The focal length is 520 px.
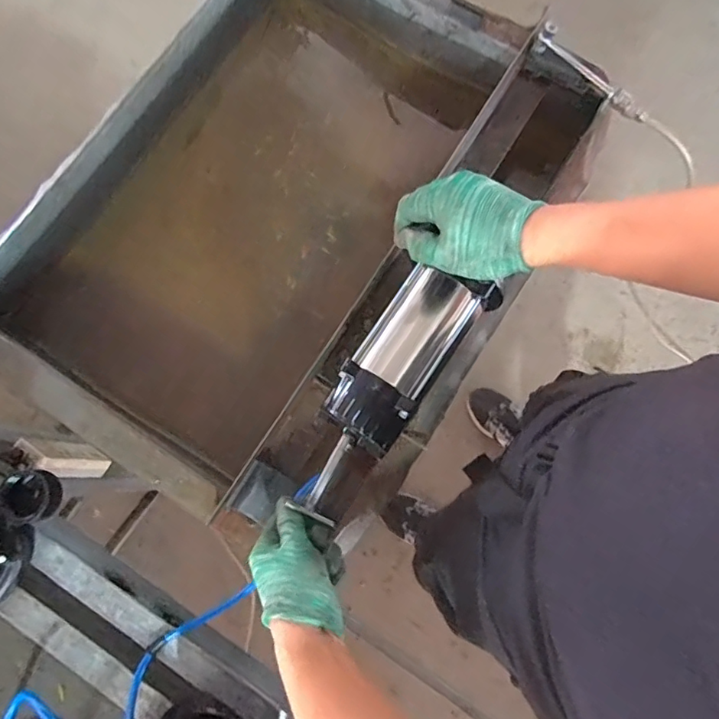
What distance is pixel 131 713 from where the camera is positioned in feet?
1.68

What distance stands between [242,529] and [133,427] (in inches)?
7.13

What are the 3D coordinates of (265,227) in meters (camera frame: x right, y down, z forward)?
(-0.161, -0.225, 0.902)

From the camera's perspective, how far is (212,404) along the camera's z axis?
0.79 meters

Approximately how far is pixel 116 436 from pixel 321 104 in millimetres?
678

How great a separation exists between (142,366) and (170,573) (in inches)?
30.75

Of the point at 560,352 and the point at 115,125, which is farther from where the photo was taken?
the point at 560,352

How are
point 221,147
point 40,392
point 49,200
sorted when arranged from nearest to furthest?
1. point 40,392
2. point 49,200
3. point 221,147

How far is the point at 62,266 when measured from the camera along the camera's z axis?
0.79 metres

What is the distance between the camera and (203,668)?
0.56m

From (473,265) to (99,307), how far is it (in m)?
0.60

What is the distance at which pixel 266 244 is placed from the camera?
35.46 inches

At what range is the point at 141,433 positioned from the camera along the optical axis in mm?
624

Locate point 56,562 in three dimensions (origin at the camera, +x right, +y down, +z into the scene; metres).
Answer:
(-0.342, 0.229, 0.581)

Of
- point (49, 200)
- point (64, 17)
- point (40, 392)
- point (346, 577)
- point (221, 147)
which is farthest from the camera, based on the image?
point (64, 17)

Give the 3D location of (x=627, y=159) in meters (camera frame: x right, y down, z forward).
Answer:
(0.866, -0.645, 1.722)

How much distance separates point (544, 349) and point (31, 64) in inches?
80.20

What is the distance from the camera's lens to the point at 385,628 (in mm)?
1333

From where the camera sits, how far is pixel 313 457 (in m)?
0.61

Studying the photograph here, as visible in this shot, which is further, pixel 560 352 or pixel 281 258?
pixel 560 352

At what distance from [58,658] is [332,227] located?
0.70 meters

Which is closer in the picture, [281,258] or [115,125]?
[115,125]

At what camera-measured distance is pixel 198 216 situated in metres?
0.88
